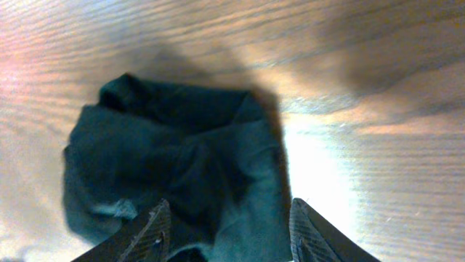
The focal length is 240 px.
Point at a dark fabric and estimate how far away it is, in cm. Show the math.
Pixel: (173, 142)
Edges: (65, 167), (277, 168)
Span in the image = sqrt((277 - 65)^2 + (168 - 167)^2) = 212 px
Real span: about 14.9 cm
Distance = focal length * real span / span in the image = 240 * 14.9 / 212 = 16.9 cm
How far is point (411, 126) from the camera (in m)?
0.135
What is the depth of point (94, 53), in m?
0.238
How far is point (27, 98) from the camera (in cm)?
30.7
